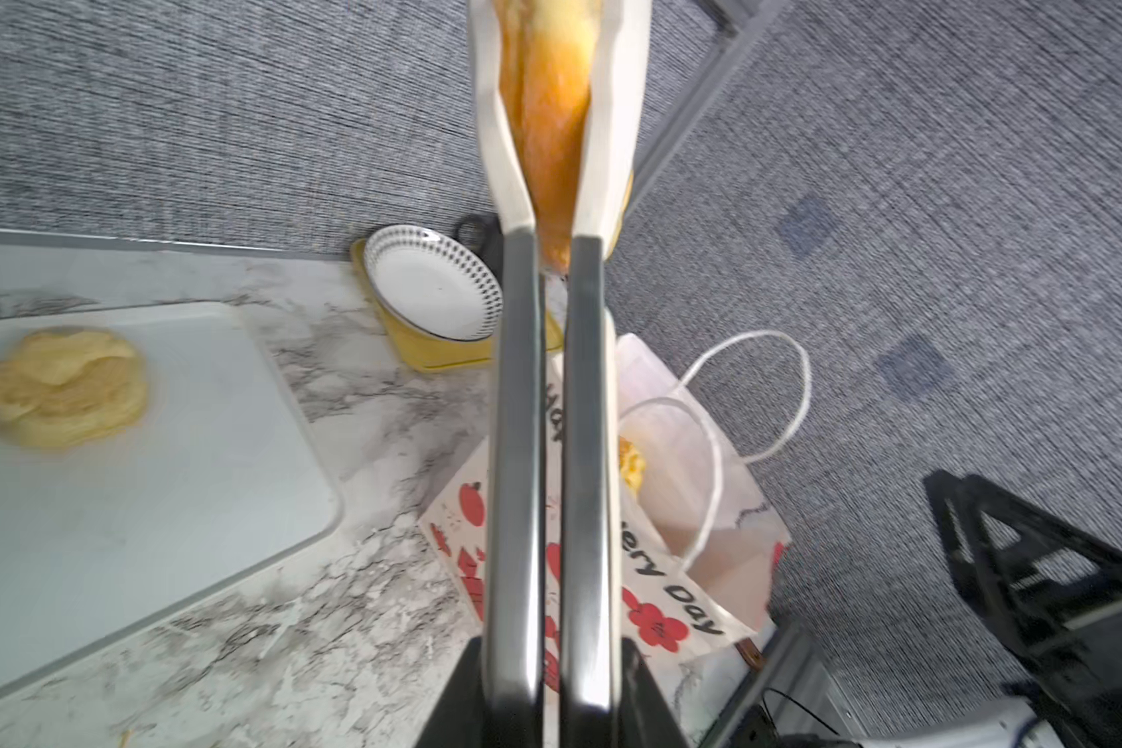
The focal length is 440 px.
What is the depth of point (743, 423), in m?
0.749
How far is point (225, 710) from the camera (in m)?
0.317
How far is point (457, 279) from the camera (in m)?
0.679
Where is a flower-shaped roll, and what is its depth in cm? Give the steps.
Position in the image: (65, 385)
Edges: (58, 331), (67, 449)
Span in the image = √((67 − 58)² + (449 − 331)²) = 118 px
Physical span ≈ 8.9 cm
Distance from the camera = focal length × physical span / span in the image = 440 × 8.9 / 118 = 33.2 cm
